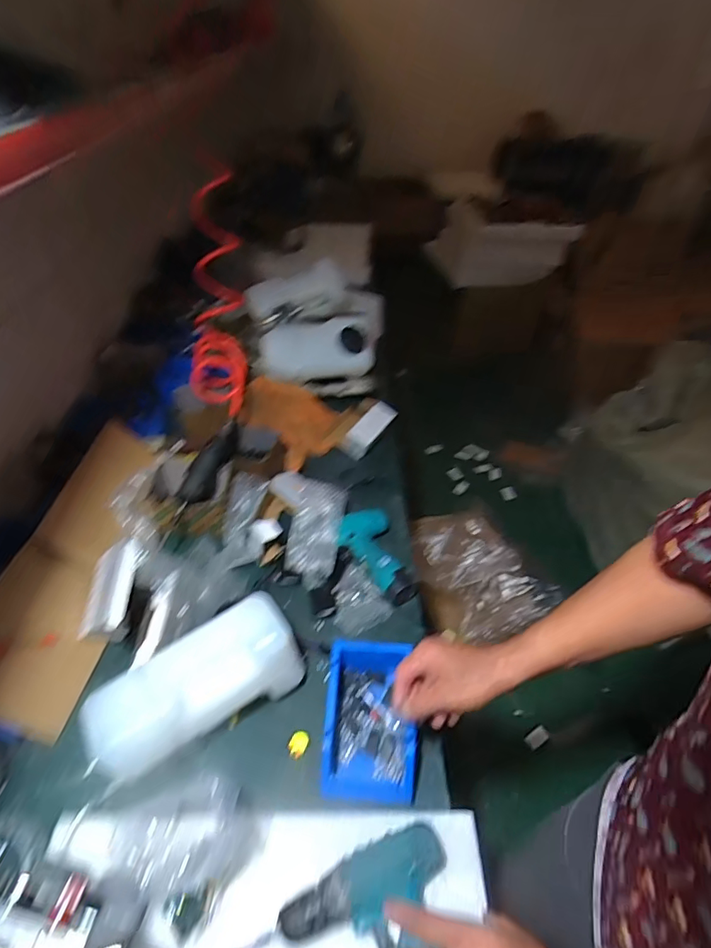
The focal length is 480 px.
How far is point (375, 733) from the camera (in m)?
0.618
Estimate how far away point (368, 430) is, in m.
1.119
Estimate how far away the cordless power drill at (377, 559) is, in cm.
88.2
